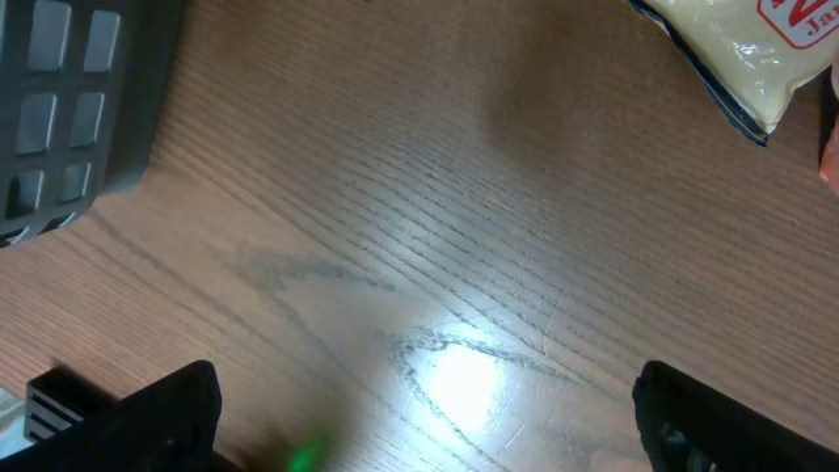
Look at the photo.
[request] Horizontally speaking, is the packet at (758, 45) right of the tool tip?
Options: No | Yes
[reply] Yes
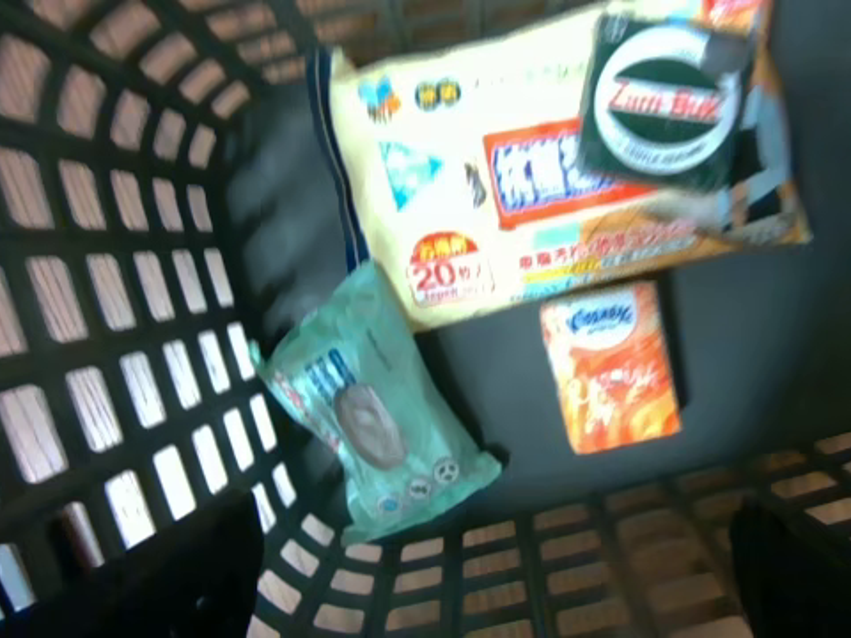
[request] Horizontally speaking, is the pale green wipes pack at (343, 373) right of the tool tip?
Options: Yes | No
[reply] No
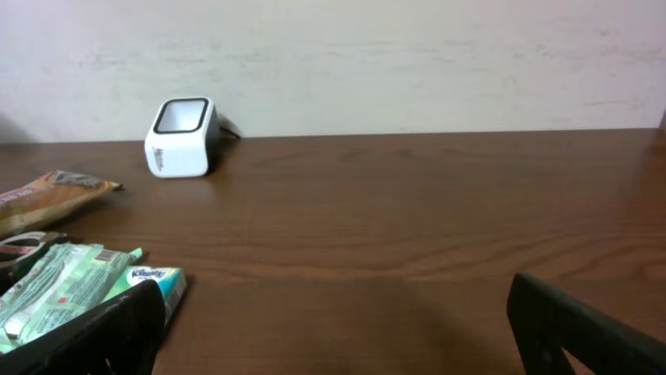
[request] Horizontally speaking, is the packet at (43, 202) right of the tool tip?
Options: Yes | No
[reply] No
